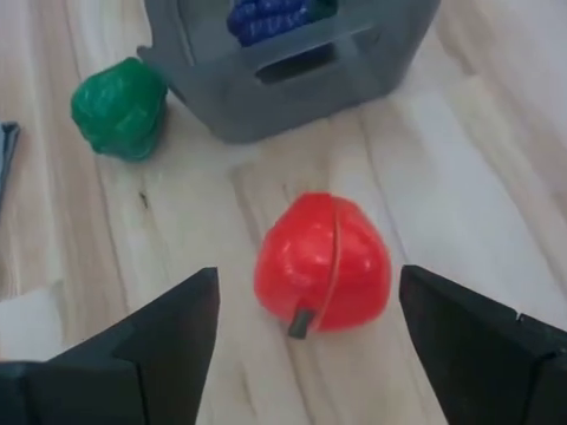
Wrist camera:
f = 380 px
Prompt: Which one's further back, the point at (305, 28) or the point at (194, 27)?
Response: the point at (194, 27)

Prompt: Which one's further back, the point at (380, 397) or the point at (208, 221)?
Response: the point at (208, 221)

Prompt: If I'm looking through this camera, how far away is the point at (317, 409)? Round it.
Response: Looks like 0.18 m.

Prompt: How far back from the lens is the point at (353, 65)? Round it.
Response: Depth: 0.18 m.

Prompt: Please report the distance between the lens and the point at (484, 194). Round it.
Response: I'd say 0.20 m.

